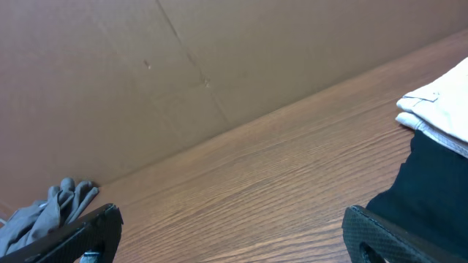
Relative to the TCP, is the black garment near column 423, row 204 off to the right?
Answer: Yes.
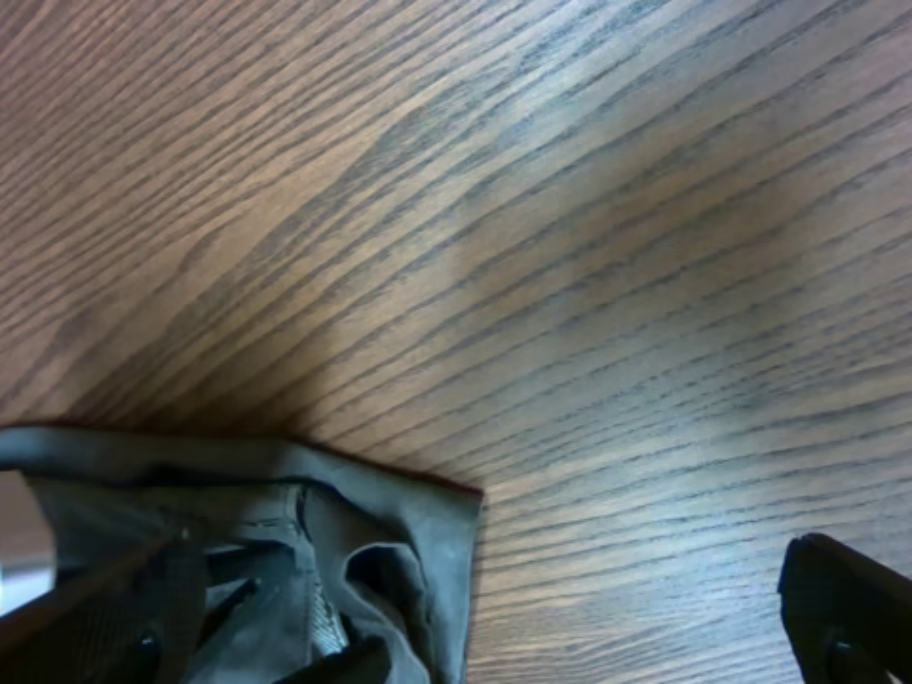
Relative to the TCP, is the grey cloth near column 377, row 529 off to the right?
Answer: No.
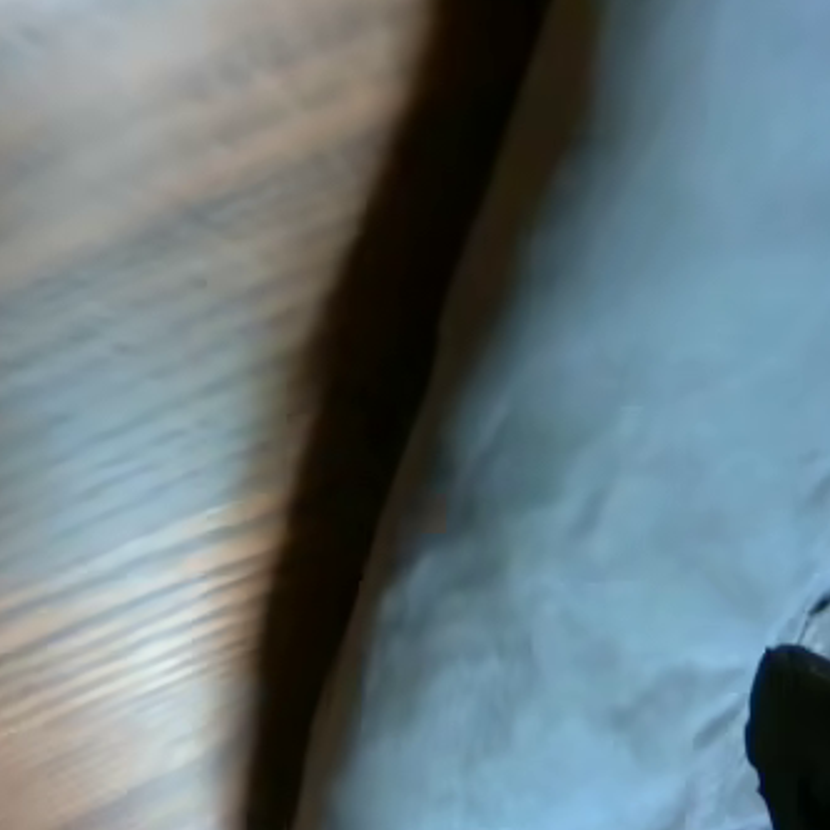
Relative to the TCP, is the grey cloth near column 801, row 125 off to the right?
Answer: Yes.
